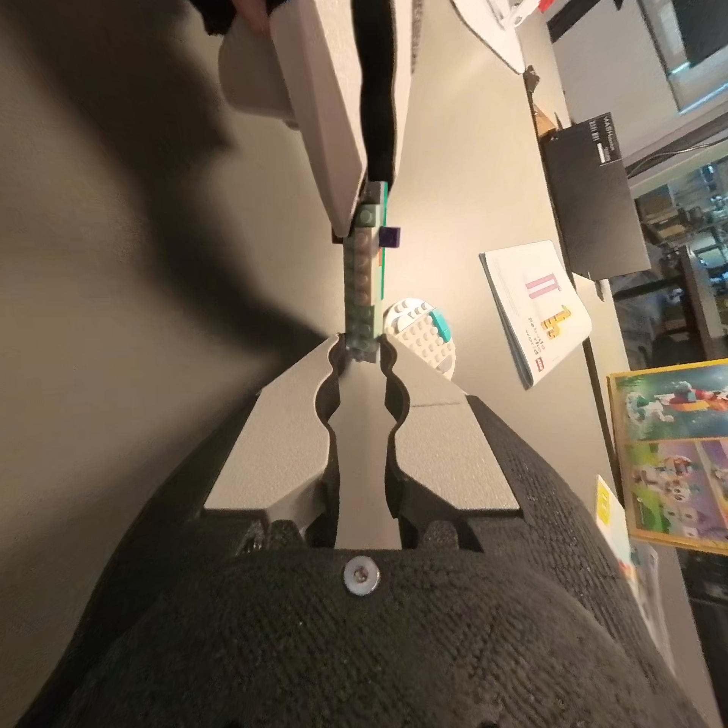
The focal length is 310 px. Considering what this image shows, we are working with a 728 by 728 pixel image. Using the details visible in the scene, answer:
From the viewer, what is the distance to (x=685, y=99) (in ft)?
10.802

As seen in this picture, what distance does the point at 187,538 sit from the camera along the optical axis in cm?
5.9

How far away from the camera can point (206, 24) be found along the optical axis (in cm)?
11.0

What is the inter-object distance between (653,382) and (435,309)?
343mm

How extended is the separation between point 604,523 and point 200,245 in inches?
16.45

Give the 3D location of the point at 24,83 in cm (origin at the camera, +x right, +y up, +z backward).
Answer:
(-11.7, 9.7, -10.5)

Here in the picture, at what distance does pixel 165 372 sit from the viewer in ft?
0.375

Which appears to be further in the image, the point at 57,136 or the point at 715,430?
the point at 715,430

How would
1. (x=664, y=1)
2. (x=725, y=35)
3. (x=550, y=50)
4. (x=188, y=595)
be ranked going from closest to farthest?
(x=188, y=595) < (x=550, y=50) < (x=725, y=35) < (x=664, y=1)

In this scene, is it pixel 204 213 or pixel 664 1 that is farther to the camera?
pixel 664 1

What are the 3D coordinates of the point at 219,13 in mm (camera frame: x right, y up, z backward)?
(-50, 121, -106)

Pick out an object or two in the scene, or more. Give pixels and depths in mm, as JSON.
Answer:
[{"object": "colourful lego box", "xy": [677, 453], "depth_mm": 327}, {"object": "black box", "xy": [590, 197], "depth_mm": 464}, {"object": "booklet", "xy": [539, 311], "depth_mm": 305}]

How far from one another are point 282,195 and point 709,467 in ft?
1.504

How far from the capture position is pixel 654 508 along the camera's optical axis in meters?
0.326

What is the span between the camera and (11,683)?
80 millimetres

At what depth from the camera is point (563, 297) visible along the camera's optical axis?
1.133 ft

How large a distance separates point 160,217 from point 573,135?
0.619m

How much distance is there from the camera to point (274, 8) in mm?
85
